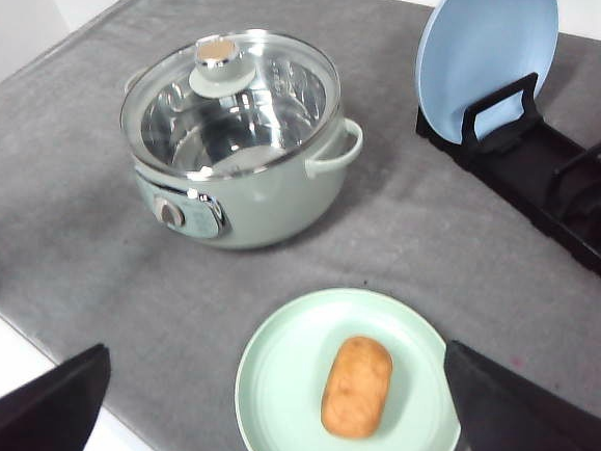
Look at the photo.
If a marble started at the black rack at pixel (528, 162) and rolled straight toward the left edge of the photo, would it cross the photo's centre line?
yes
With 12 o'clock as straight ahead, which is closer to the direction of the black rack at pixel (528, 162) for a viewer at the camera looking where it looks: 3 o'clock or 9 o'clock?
3 o'clock
